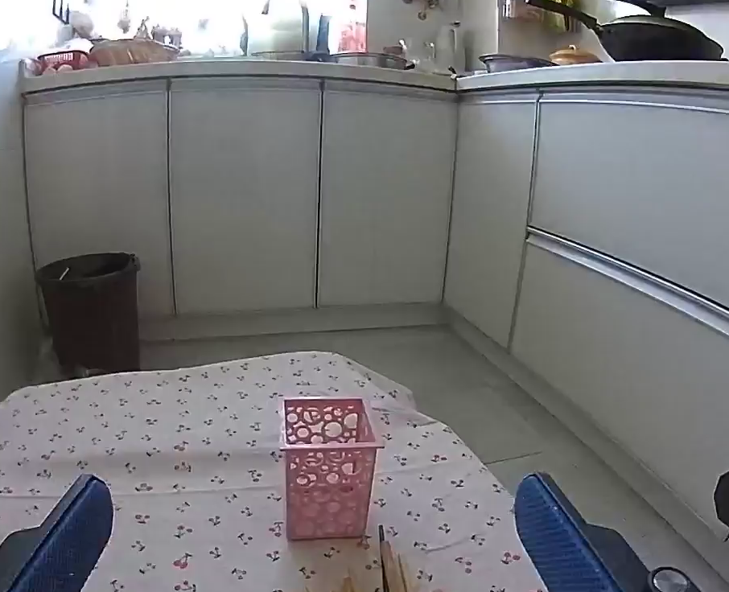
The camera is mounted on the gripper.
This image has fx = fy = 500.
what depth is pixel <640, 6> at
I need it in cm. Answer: 93.5 cm
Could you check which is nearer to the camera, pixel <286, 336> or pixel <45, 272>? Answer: pixel <45, 272>
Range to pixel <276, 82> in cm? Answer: 118.9 cm
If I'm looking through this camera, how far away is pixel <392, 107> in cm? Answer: 130.4 cm
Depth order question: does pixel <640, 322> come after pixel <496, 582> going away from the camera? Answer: yes
